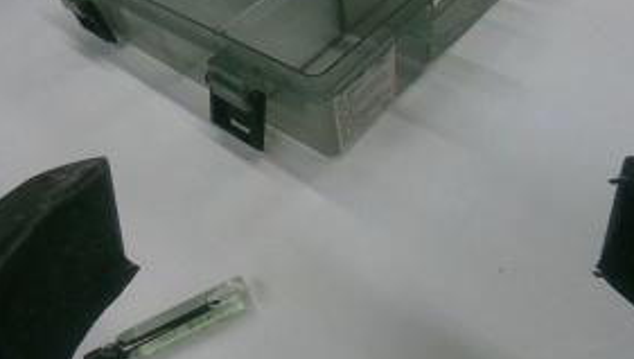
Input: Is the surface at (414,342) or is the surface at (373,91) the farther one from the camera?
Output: The surface at (373,91)
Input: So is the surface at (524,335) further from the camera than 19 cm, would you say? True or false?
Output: False
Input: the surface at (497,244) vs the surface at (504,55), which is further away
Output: The surface at (504,55)
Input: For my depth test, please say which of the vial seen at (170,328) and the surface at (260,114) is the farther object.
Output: The surface at (260,114)
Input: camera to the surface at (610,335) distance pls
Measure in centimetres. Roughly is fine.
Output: 13 cm
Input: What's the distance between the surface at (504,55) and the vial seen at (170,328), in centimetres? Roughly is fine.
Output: 17 cm
